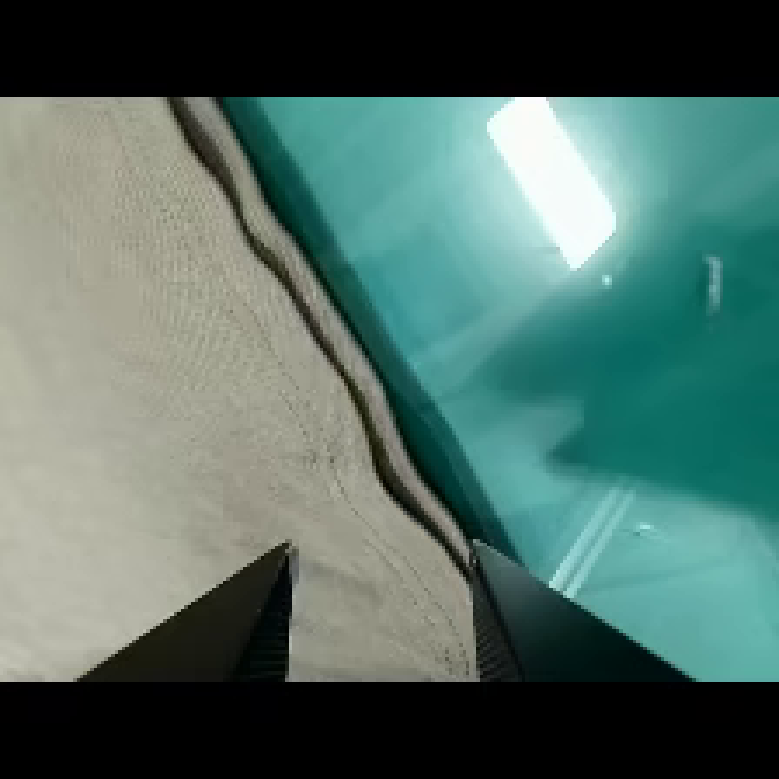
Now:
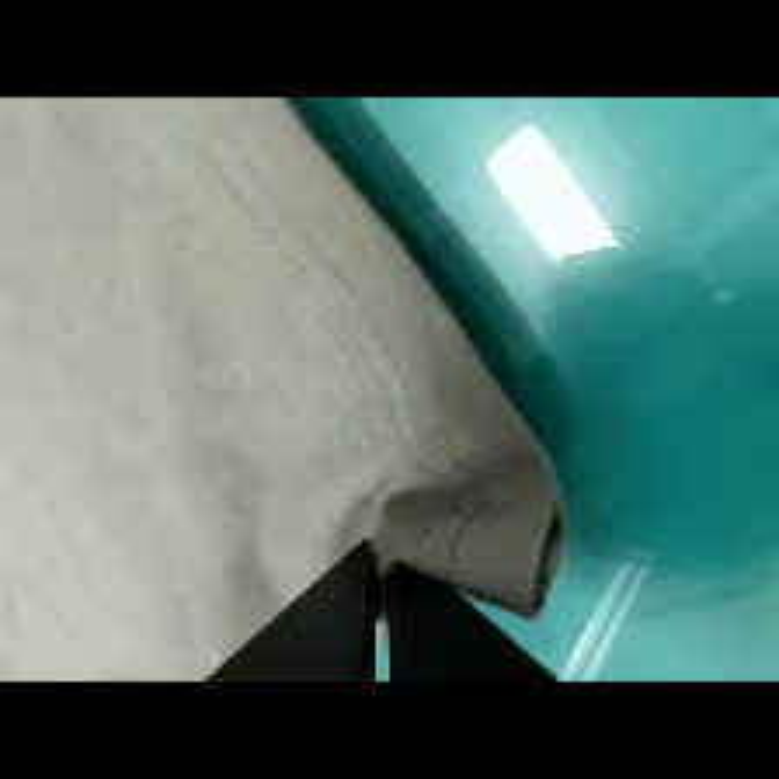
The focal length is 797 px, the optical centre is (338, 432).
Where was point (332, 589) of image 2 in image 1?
on the gripper
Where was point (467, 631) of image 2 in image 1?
on the gripper
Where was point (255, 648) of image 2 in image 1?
on the gripper
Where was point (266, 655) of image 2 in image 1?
on the gripper
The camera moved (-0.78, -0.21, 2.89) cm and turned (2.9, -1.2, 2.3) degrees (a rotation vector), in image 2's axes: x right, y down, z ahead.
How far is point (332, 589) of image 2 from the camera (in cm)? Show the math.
In image 1: it moves with the camera, so can't triangulate
Depth ≈ 16.3 cm
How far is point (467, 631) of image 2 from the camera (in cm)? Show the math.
In image 1: it moves with the camera, so can't triangulate
Depth ≈ 14.1 cm
